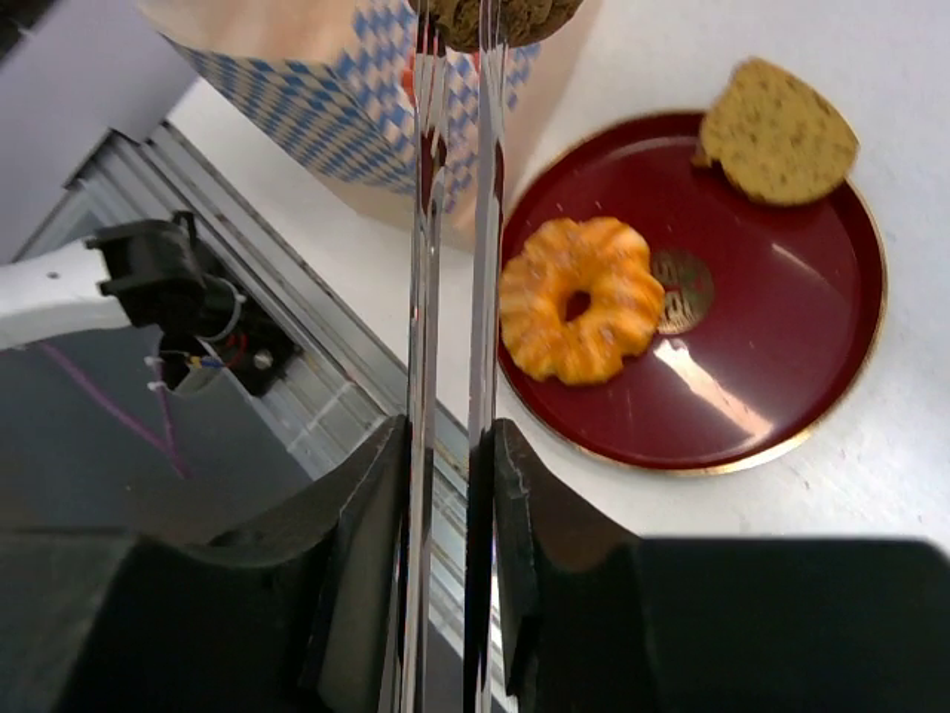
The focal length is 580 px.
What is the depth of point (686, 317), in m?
0.474
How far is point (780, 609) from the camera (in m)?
0.031
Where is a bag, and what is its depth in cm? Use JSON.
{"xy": [315, 70], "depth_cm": 29.6}
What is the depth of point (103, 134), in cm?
70.4
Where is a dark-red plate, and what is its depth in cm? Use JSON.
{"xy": [777, 290], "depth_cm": 45.7}
